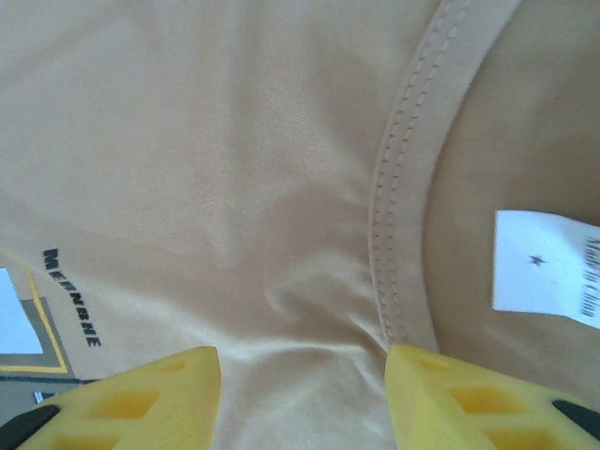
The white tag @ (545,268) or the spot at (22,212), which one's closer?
the white tag @ (545,268)

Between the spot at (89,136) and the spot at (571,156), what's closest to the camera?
the spot at (571,156)

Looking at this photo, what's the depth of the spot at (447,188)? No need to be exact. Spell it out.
nine centimetres

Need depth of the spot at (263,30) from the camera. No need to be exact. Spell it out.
ten centimetres

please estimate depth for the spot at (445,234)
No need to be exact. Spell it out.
nine centimetres

